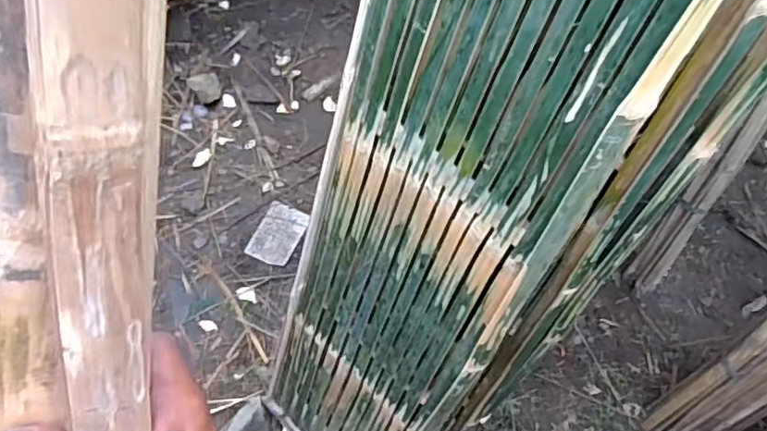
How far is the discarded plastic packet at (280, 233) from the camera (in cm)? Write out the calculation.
Opposite edges: (294, 208), (262, 263)
Real size ≈ 17.8 cm
Apparent size = sqrt((294 - 262)^2 + (263 - 208)^2) = 64 px
Focal length ≈ 580 px
Depth = focal length * real size / apparent size = 580 * 17.8 / 64 = 161.3 cm
